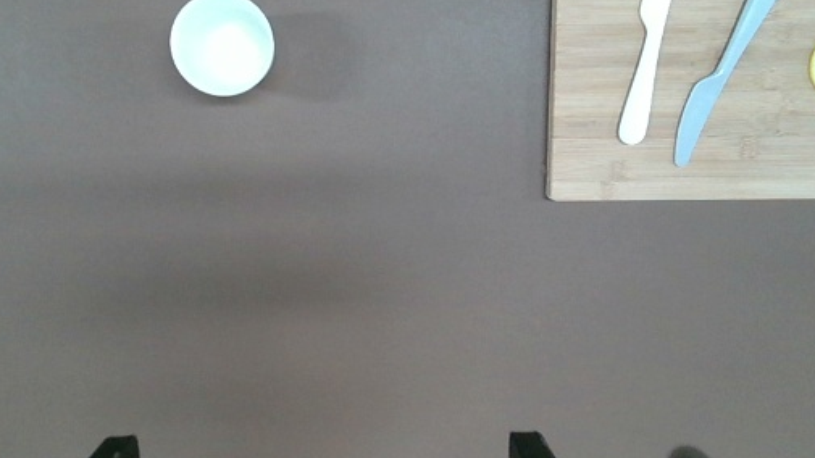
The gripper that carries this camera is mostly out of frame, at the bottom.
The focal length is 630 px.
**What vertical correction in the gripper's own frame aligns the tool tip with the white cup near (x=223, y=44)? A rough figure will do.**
up: 6in

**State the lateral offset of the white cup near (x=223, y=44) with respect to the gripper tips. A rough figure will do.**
left: 4in

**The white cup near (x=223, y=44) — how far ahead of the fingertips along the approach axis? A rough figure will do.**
14in

